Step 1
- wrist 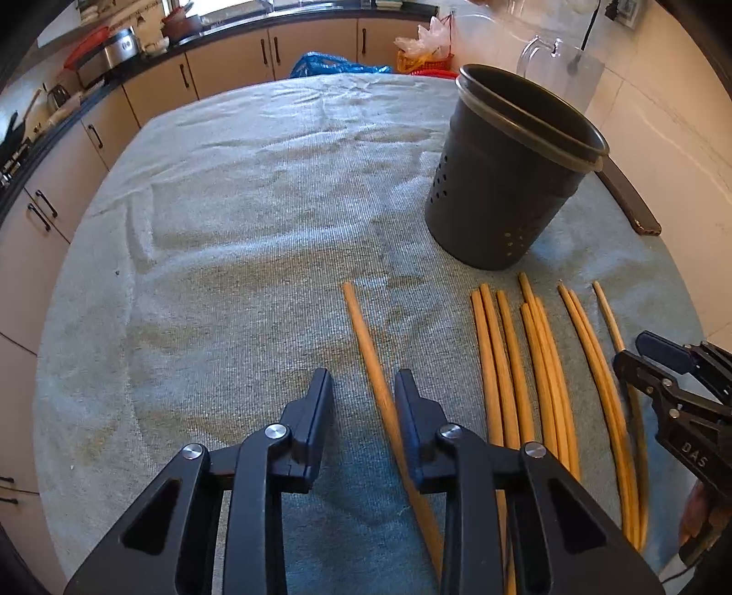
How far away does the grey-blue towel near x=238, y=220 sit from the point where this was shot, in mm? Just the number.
172

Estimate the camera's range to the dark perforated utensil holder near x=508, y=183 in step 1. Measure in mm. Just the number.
105

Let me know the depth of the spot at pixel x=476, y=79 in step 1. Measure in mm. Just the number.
86

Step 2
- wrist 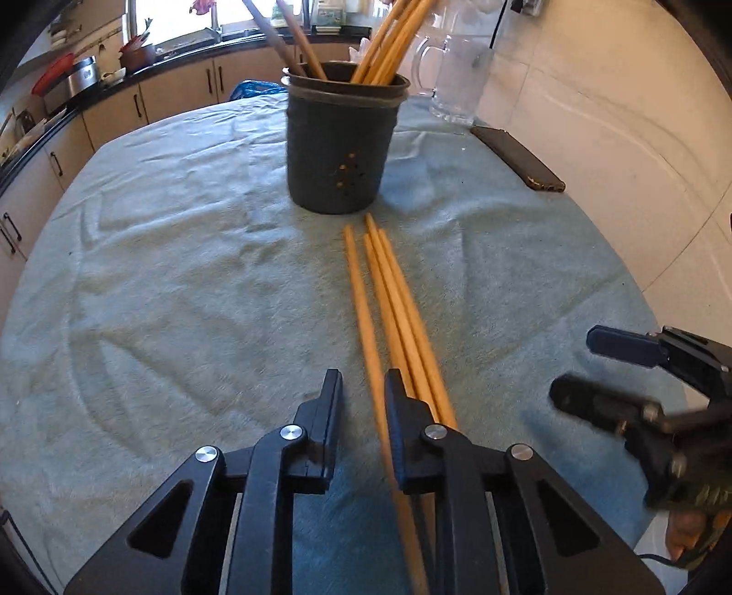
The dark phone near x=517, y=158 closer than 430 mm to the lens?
Yes.

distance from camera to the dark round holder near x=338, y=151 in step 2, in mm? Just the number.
157

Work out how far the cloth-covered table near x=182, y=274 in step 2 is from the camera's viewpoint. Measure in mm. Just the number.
156

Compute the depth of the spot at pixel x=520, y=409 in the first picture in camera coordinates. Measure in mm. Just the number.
122

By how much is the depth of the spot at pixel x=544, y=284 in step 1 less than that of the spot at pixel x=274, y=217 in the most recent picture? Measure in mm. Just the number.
33

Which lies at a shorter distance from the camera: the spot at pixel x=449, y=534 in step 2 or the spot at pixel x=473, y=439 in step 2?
spot at pixel x=449, y=534 in step 2

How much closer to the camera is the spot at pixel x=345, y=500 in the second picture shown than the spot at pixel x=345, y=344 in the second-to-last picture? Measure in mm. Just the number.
33

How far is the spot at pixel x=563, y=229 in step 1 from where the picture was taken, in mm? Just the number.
185

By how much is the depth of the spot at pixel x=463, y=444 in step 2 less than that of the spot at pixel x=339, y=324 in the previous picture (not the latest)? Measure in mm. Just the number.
70

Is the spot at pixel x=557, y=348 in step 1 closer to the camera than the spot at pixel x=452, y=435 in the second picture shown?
No.

